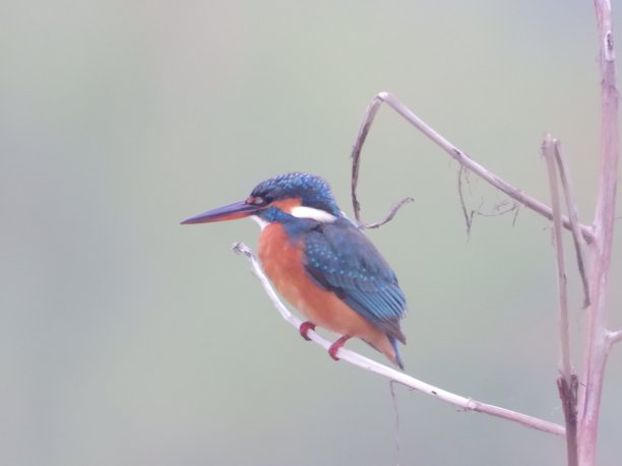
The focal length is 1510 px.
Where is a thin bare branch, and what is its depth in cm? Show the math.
Pixel: (388, 371)
Endpoints: (236, 252), (562, 435)
Size in pixels = √((562 − 236)² + (435 − 252)²) = 374 px
Real size ≈ 15.1 cm
Distance = focal length × real size ÷ size in pixels = 1510 × 15.1 ÷ 374 = 61.0 cm
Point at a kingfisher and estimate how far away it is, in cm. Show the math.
Pixel: (322, 262)
Endpoints: (253, 189), (401, 368)
Size in pixels = √((401 − 253)² + (368 − 189)²) = 232 px
Real size ≈ 13.0 cm
Distance = focal length × real size ÷ size in pixels = 1510 × 13.0 ÷ 232 = 84.6 cm
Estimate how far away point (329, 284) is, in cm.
84.5
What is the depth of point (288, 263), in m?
0.85
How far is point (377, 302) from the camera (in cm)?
83.2
